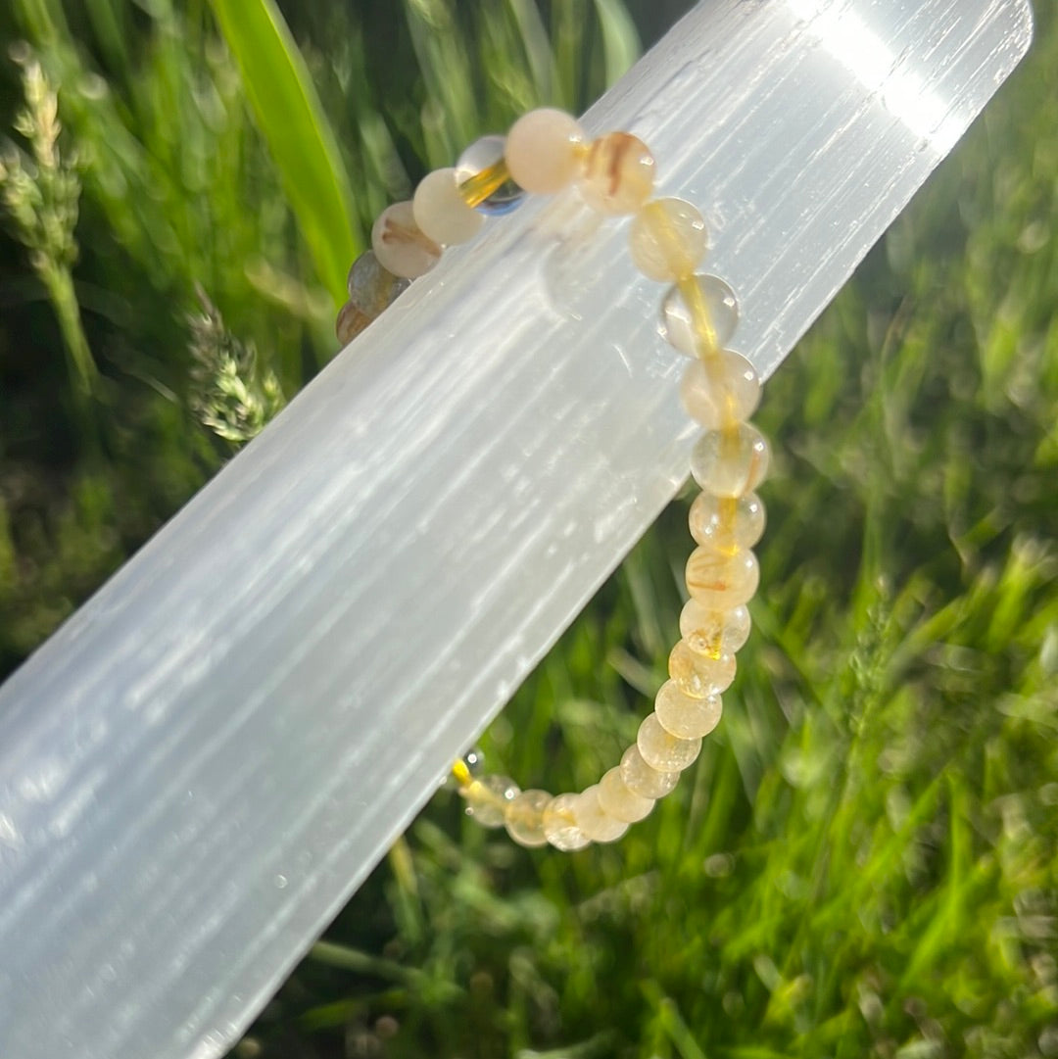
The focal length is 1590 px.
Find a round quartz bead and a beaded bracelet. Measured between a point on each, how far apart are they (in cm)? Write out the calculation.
Round quartz bead: at (545, 151), depth ~ 12.1 cm
Beaded bracelet: at (701, 394), depth ~ 12.4 cm
Difference in the image plane ~ 2.2 cm
Depth difference = 12.4 - 12.1 = 0.3 cm
Total distance = sqrt(difference in the image plane**2 + depth difference**2) = sqrt(2.2**2 + 0.3**2) = 2.2 cm
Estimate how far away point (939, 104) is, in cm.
14.3
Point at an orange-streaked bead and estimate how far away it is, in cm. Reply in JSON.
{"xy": [730, 459], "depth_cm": 12.7}
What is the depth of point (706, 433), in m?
0.13
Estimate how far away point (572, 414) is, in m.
0.12
